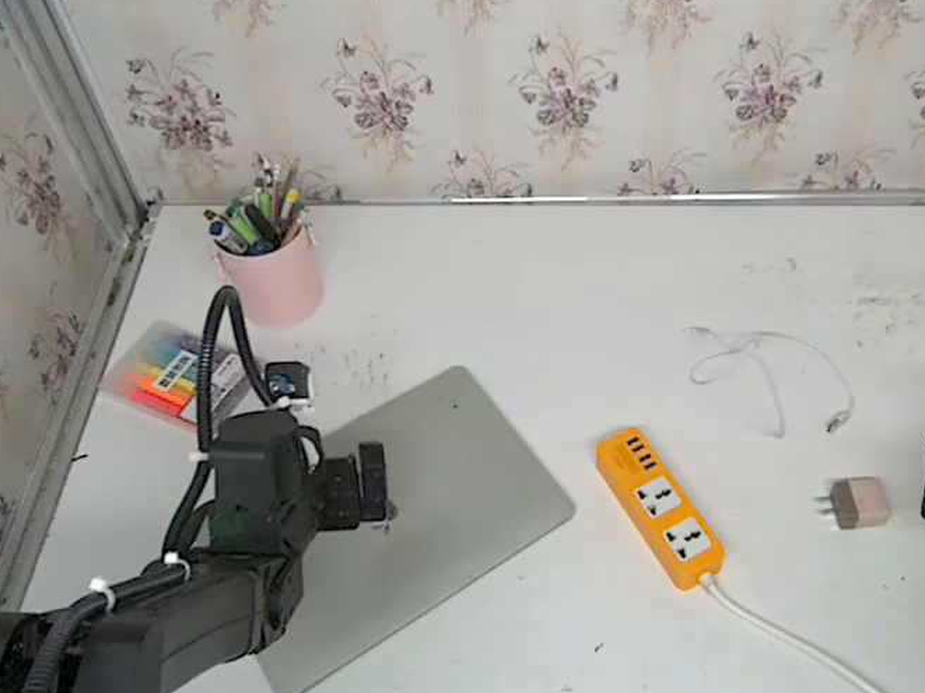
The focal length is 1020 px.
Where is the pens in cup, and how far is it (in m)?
(273, 213), 1.049 m
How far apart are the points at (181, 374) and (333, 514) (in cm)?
30.0
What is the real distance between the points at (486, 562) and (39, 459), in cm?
49.0
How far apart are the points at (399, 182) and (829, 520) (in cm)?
63.1
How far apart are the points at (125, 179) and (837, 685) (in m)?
0.94
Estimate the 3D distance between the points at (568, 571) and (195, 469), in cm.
35.7
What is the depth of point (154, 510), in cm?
72.3
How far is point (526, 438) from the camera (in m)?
1.01
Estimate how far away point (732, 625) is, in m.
0.89
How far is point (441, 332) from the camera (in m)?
1.09
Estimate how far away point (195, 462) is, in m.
0.71
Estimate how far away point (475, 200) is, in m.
1.24
